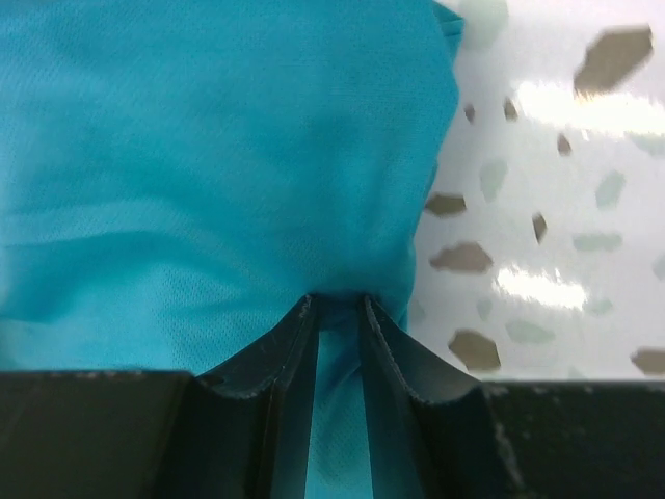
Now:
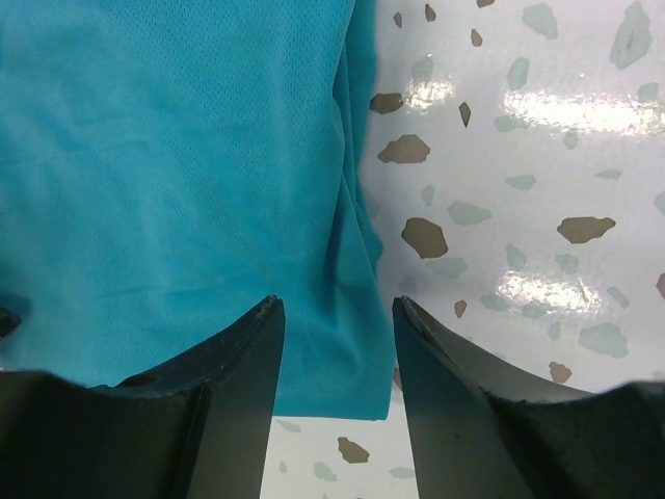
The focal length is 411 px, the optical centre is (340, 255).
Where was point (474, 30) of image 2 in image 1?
[562, 136]
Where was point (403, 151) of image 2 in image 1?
[460, 259]
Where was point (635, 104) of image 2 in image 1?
out of view
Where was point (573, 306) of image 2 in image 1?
hidden
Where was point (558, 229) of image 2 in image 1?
[634, 358]
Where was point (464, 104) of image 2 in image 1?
[540, 217]
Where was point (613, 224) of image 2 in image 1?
out of view
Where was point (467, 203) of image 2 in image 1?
[529, 322]
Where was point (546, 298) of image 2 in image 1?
hidden
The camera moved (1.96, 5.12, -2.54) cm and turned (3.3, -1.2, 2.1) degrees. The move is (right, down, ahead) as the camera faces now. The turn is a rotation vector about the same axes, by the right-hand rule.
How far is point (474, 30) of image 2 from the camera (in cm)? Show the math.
Match in image 1: (562, 136)
Lens distortion: small
Without the rotation = (562, 136) rotated by (-3.3, 1.2, -2.1) degrees = (566, 152)
Shift in y = 152 - 30 = 122 px
Pixels from centre = 152 - 255 = -103 px
Depth = (focal length × move down - pixels from centre × move ahead) / shift = (411 × 5.12 - (-103) × (-2.54)) / 122 = (2104.32 - 261.62) / 122 = 1842.7 / 122 = 15.1 cm
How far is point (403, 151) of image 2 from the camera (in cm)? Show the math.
Match in image 1: (460, 259)
Lens distortion: small
Without the rotation = (460, 259) rotated by (-3.3, 1.2, -2.1) degrees = (470, 278)
Shift in y = 278 - 151 = 127 px
Pixels from centre = 278 - 255 = 23 px
Depth = (focal length × move down - pixels from centre × move ahead) / shift = (411 × 5.12 - 23 × (-2.54)) / 127 = (2104.32 - (-58.42)) / 127 = 2162.74 / 127 = 17.0 cm
